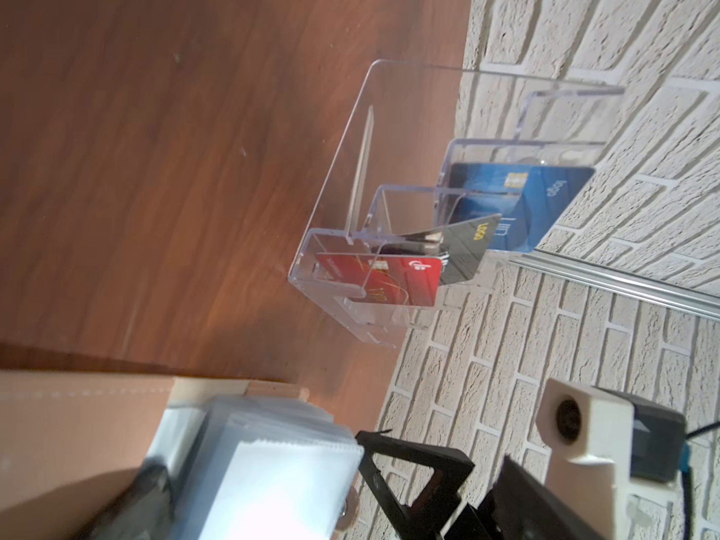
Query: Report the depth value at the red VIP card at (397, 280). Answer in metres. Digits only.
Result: 0.157
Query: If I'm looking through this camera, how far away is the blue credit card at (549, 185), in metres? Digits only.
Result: 0.138
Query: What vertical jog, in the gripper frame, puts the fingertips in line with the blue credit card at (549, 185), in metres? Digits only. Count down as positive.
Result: -0.060
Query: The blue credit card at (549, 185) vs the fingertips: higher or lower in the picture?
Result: higher
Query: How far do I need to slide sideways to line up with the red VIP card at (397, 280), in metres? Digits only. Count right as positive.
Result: 0.030
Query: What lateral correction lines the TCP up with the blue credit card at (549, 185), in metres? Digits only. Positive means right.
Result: 0.089
